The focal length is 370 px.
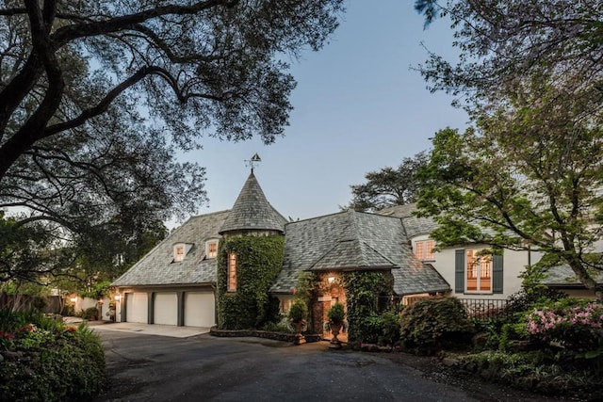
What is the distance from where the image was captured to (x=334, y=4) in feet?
21.0

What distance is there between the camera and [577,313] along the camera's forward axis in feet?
25.7

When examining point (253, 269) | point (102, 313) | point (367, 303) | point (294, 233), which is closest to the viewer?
point (367, 303)

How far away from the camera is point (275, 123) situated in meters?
7.69

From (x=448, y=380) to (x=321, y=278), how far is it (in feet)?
24.1

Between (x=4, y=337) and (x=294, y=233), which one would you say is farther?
(x=294, y=233)

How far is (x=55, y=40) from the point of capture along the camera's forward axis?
536 cm

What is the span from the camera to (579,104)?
505 cm

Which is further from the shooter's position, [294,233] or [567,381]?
[294,233]

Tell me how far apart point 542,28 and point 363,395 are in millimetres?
6770

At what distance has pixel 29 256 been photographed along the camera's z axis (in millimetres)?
8320

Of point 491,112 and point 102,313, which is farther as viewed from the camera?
point 102,313

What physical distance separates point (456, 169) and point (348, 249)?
6341mm

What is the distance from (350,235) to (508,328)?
26.0ft

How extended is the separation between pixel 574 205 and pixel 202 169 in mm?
9211

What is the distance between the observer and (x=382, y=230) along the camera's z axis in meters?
19.2

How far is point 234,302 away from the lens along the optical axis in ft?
56.0

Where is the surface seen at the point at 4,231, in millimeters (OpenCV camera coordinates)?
(-5953, 604, 7336)

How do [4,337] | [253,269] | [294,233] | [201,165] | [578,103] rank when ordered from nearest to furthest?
[578,103] → [4,337] → [201,165] → [253,269] → [294,233]

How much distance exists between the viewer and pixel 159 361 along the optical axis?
11086mm

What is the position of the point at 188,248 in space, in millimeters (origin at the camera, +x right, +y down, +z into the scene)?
(-7030, 2942, 22875)

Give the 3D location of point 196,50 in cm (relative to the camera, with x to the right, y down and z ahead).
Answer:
(-204, -292, 711)

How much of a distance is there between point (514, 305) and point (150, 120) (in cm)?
1158
